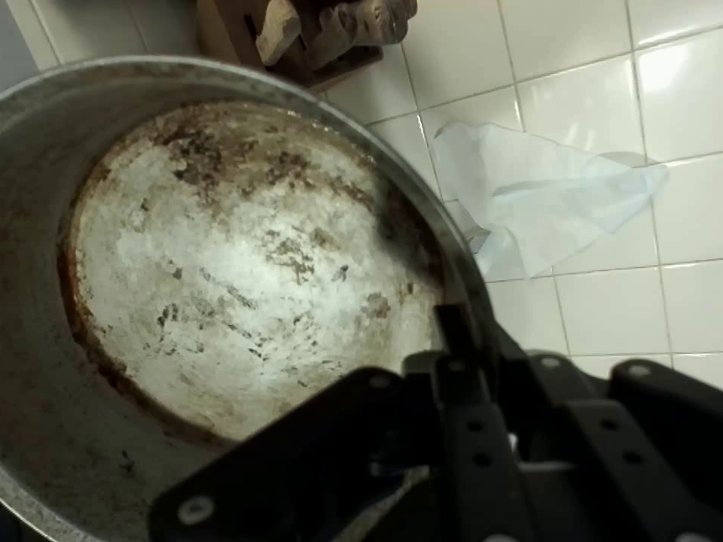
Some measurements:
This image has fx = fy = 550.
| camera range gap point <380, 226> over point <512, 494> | 0.10 m. |
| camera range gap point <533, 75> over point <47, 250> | 0.37 m. |
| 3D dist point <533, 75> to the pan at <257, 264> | 0.47 m. |
